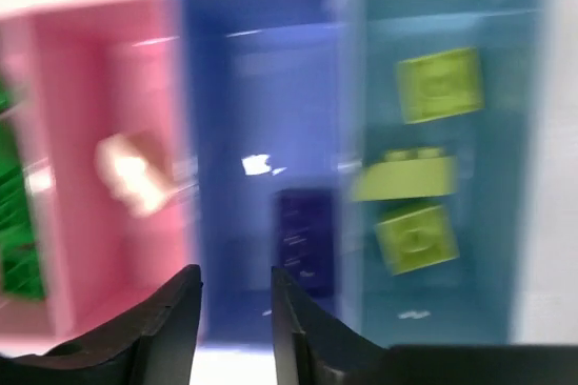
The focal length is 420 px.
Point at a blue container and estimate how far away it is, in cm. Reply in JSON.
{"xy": [260, 42], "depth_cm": 23.7}
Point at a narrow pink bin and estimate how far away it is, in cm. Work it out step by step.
Pixel: (87, 71)
Opposite edges: (25, 15), (50, 341)
Size in the image = sqrt((50 - 25)^2 + (341 - 15)^2) = 327 px
Real size: about 16.3 cm
Distance = focal length * real size / size in the image = 420 * 16.3 / 327 = 20.9 cm
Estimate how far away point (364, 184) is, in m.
0.223
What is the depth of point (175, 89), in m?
0.184
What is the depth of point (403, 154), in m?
0.221
